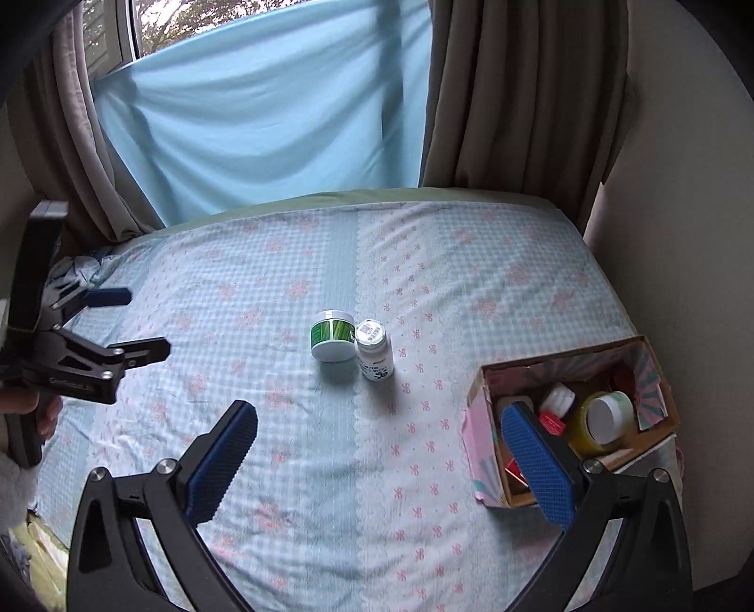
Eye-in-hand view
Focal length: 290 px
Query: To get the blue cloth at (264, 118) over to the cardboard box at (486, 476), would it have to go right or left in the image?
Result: Right
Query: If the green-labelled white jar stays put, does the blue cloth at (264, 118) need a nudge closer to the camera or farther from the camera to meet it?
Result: Closer
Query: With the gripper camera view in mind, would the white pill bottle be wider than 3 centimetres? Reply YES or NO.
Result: YES
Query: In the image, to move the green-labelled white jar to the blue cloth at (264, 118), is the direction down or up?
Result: Up
